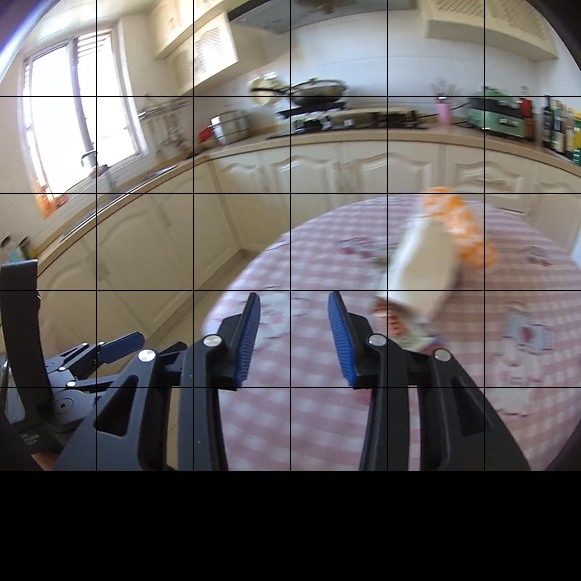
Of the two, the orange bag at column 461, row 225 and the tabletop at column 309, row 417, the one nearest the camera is the tabletop.
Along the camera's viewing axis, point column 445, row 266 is 167 millimeters out.
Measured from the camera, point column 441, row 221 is 202 millimeters away.
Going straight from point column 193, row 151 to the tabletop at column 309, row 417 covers 1934 millimeters.
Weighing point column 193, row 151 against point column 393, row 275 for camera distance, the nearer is point column 393, row 275.
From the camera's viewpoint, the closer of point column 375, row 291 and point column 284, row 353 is point column 284, row 353.
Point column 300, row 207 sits 1109 millimeters from the camera.
